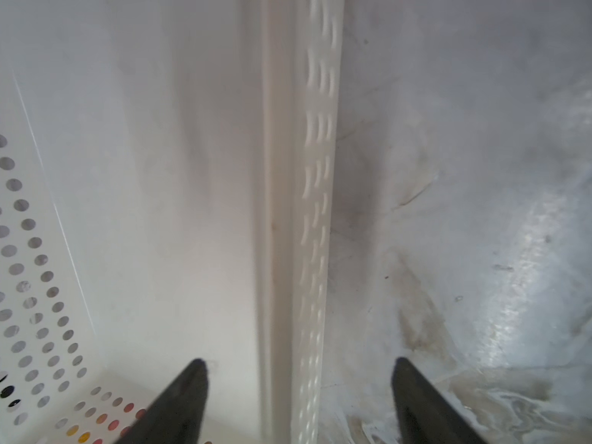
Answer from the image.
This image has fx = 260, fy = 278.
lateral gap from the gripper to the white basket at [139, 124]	10.4 centimeters to the left
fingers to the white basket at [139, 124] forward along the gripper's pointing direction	11.1 centimeters
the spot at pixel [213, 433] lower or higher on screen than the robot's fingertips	lower
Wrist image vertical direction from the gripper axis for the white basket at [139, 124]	up
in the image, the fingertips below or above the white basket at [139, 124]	below
